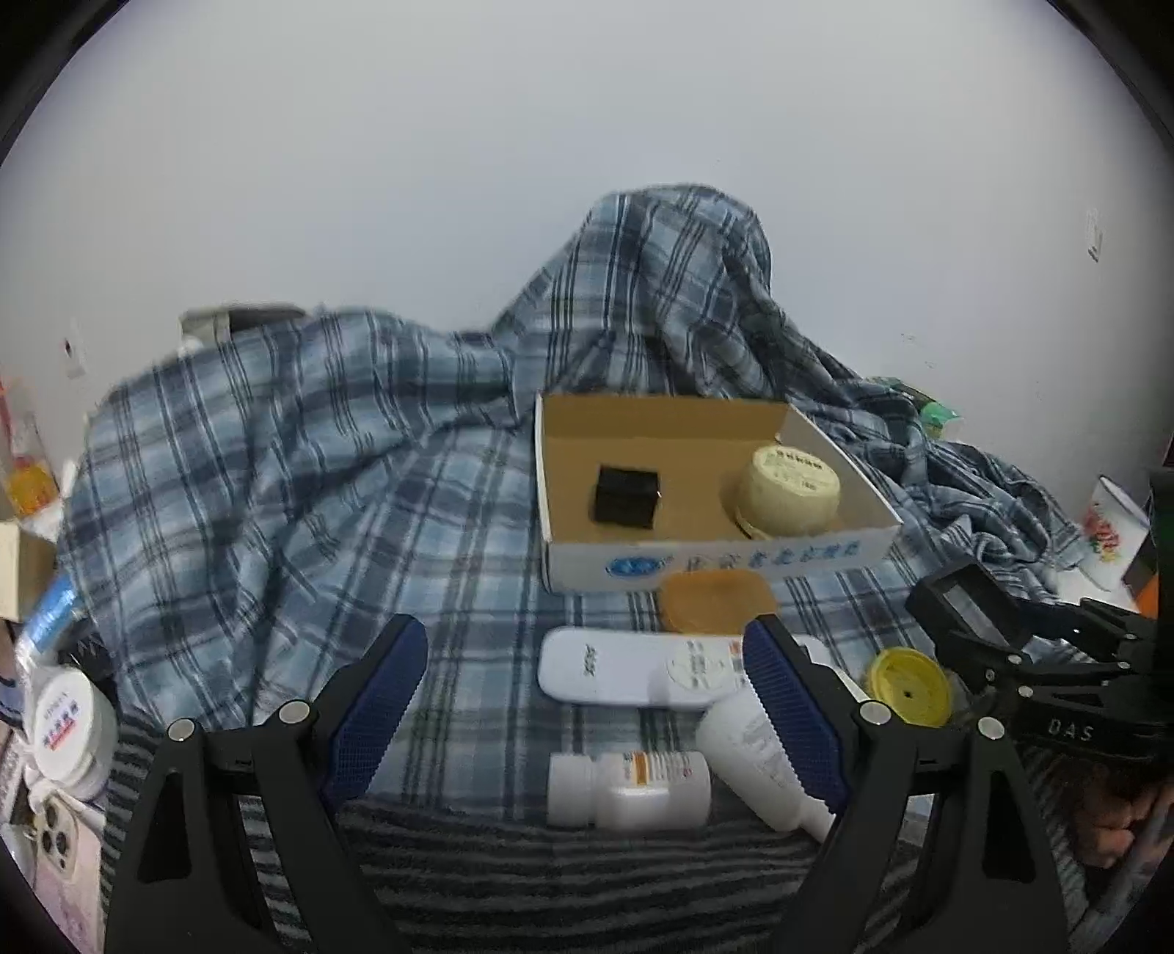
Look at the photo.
<question>would the amber soap case at (714, 601) travel farther from the camera or closer to it on its way to the white squeeze bottle at (755, 754)?</question>
<answer>Closer.</answer>
<question>In the photo, does the grey striped cloth at (513, 867) lie right or left of the open cardboard box at (734, 563)?</question>
<answer>Left.</answer>
<question>Against the white pill bottle at (626, 787) as a reference, what is the depth of the amber soap case at (714, 601) relative to the camera? Answer farther or closer.</question>
<answer>Farther.</answer>
<question>With the white squeeze bottle at (755, 754) as the goal, is the required motion of the grey striped cloth at (513, 867) to the left or to the right in the image?</question>
<answer>Right.</answer>
